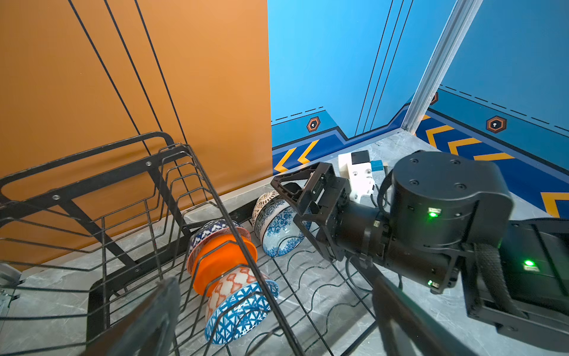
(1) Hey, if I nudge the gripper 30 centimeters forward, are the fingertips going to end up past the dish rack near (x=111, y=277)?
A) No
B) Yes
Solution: B)
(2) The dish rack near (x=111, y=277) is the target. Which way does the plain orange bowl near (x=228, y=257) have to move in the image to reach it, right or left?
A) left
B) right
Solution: A)
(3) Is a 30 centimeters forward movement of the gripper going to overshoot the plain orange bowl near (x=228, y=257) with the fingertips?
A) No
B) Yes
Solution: B)
